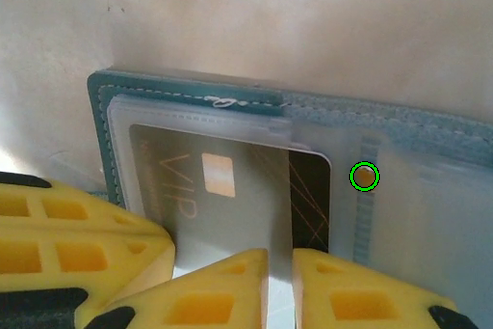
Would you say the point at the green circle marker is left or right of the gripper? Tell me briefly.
Right for the point at the green circle marker.
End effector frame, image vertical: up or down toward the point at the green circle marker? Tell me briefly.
Up from the camera's view.
